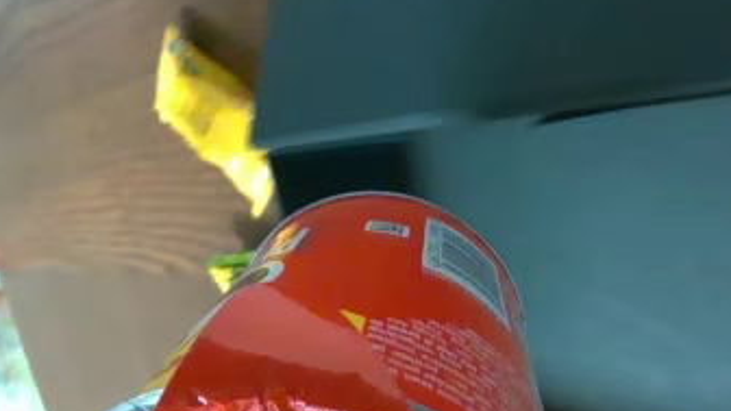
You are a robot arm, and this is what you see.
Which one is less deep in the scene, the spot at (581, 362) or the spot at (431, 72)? the spot at (431, 72)
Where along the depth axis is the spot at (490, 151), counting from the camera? 29.4 cm
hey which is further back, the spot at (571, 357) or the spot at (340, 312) the spot at (571, 357)
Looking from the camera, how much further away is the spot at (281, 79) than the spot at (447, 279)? 15.8 cm
